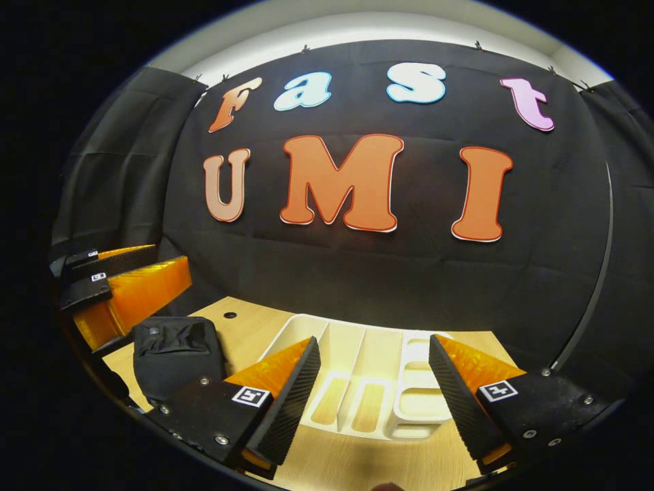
how far away is the pale wooden bench located at (x=249, y=320) from point (x=210, y=331)
Answer in metres. Number only.
0.206

Point (x=488, y=348) — depth (metres)? Number only.
0.439

How far into the scene is point (x=379, y=125), counting from the camera (metres)? Number only.
0.490

Tell me how far it is between point (x=270, y=232) and point (x=488, y=348). Answer in metres. Number only.
0.797

Distance of the pale wooden bench located at (x=249, y=320) from the lens (metres)? Number only.
0.708

Out of point (x=551, y=265) and point (x=270, y=271), which one is the farther away?
point (x=270, y=271)

Is point (x=210, y=331) nearer to the point the photo was taken from than point (x=193, y=159)?
Yes.

How far away from the viewer does point (x=270, y=232) sit (metres)? Number only.
0.706

